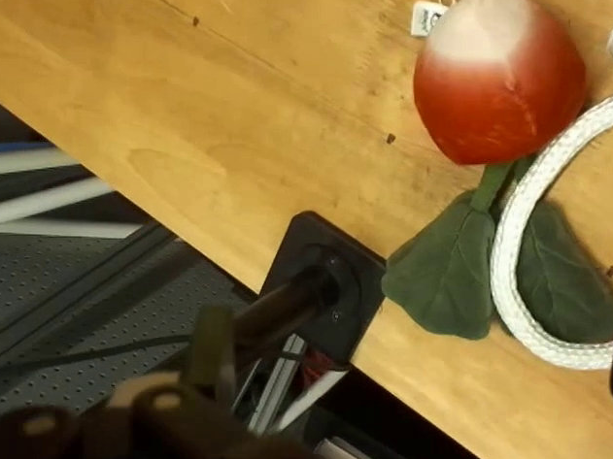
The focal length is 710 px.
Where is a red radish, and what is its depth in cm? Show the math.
Pixel: (502, 70)
Opposite edges: (434, 141), (555, 19)
Size in the image = √((555 − 434)² + (141 − 19)²) = 172 px
Actual size ≈ 7.3 cm
Distance from the camera = focal length × actual size / size in the image = 710 × 7.3 / 172 = 30.1 cm
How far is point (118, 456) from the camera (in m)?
0.11
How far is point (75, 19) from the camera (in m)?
0.52
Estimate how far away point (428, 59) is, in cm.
32.6
